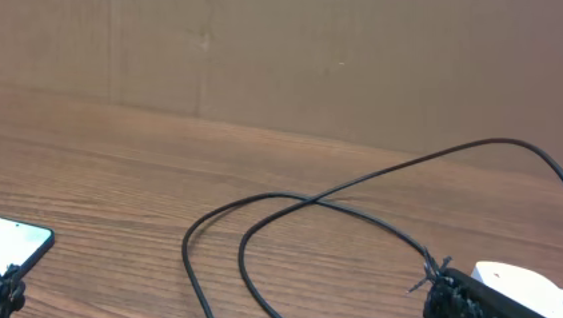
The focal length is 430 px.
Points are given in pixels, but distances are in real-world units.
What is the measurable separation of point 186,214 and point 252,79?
0.261 m

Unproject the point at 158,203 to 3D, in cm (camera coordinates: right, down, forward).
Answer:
(-12.9, 4.7, 44.3)

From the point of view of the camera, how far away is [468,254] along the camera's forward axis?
1.478 ft

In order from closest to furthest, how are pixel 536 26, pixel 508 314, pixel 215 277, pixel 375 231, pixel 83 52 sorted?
pixel 508 314, pixel 215 277, pixel 375 231, pixel 536 26, pixel 83 52

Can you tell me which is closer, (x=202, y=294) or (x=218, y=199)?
(x=202, y=294)

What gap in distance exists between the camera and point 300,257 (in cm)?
40.7

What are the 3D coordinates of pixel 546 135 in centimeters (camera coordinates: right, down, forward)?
(34.2, -3.2, 61.3)

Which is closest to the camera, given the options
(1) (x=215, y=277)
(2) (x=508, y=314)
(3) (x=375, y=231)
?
(2) (x=508, y=314)

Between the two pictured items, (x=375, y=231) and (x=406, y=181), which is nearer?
(x=375, y=231)

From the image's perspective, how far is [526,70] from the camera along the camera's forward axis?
580 mm

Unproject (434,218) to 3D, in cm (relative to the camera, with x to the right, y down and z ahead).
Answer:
(16.2, 6.3, 49.7)

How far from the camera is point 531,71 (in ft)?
1.902

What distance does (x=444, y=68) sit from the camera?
1.936 feet

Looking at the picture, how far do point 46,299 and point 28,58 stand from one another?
19.34 inches

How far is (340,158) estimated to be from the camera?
0.599 meters

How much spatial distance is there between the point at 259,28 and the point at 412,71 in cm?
21.3

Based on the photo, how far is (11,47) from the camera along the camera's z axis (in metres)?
0.644

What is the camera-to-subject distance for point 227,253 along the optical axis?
0.394 m

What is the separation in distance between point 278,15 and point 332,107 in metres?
0.151

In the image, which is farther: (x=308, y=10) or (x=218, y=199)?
(x=308, y=10)

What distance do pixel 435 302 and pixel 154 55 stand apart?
599 millimetres

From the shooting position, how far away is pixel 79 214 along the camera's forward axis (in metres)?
0.406

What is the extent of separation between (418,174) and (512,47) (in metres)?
0.194
